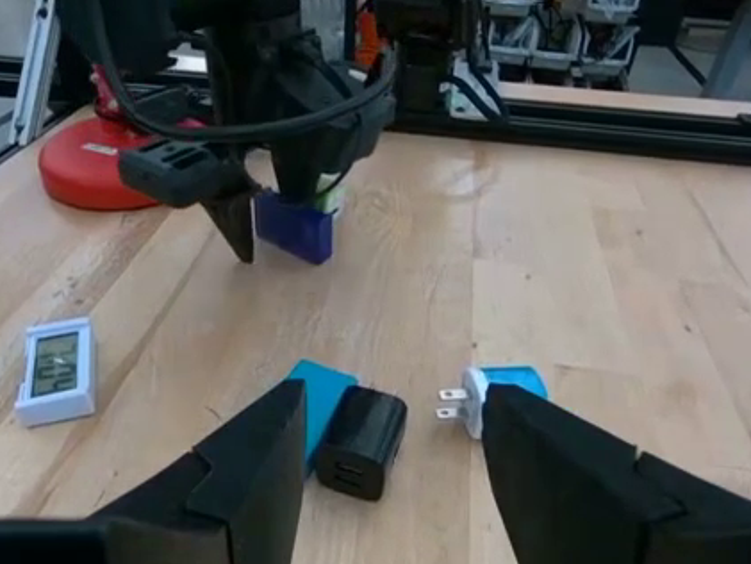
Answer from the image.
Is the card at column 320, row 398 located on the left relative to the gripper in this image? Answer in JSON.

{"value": true}

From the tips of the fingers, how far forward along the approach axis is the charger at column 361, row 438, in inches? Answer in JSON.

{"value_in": 5}

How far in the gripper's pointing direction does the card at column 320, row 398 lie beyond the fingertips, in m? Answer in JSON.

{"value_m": 0.15}

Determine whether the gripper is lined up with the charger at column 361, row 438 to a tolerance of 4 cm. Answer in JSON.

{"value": false}

